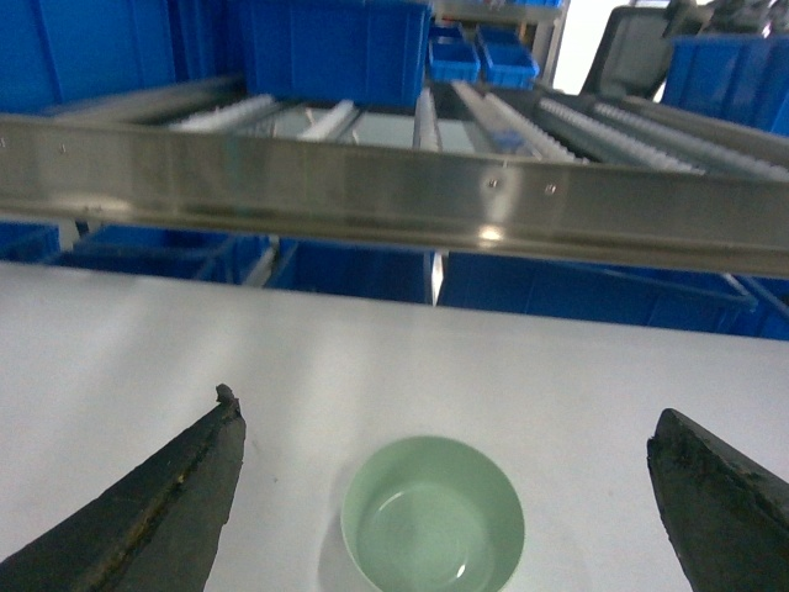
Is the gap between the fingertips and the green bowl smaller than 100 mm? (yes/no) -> no
